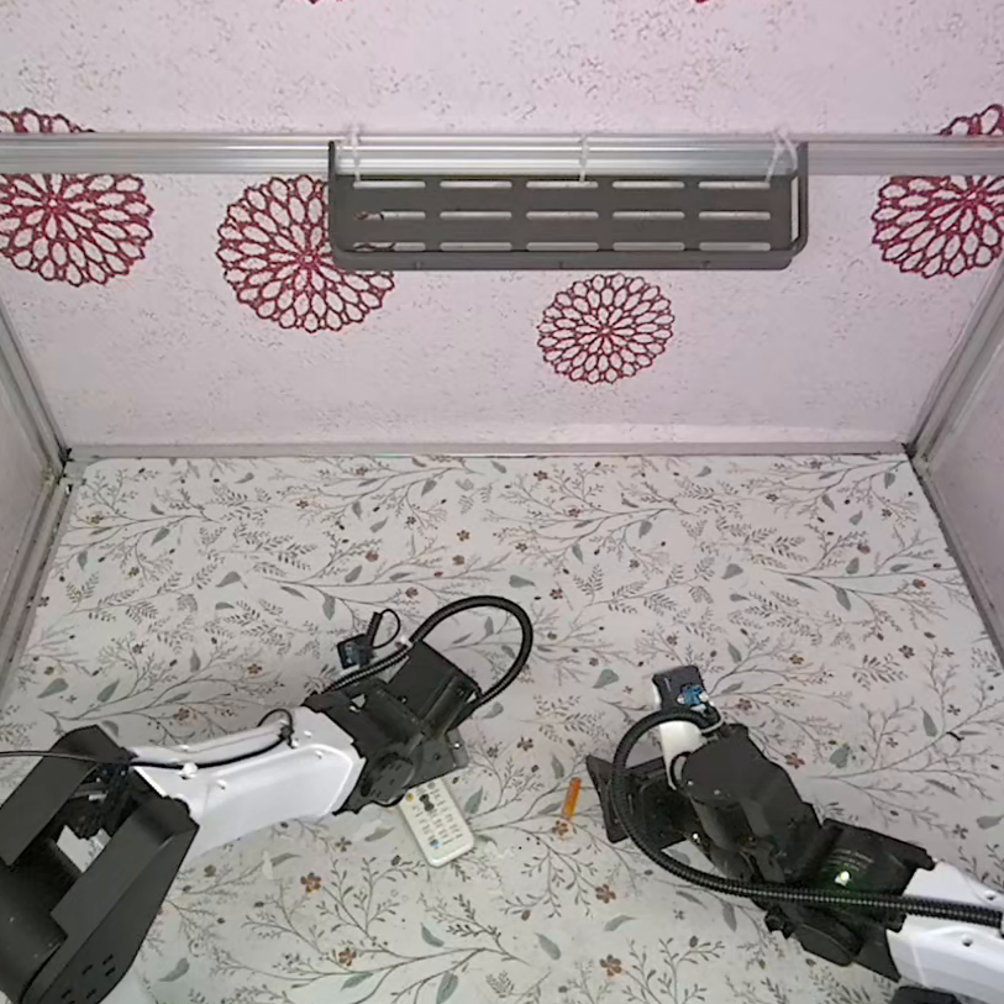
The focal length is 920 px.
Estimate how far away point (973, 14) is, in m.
0.863
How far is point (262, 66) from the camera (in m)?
0.895
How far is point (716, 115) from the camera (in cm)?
94.1
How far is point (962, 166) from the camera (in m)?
0.971
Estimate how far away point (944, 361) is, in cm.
117.9
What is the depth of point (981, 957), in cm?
52.3
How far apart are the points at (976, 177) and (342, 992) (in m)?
1.050
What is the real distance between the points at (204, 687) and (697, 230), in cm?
72.2
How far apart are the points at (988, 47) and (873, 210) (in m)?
0.179
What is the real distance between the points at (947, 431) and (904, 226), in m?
0.317
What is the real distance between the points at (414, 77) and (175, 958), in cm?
86.2
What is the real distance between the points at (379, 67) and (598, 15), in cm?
21.3
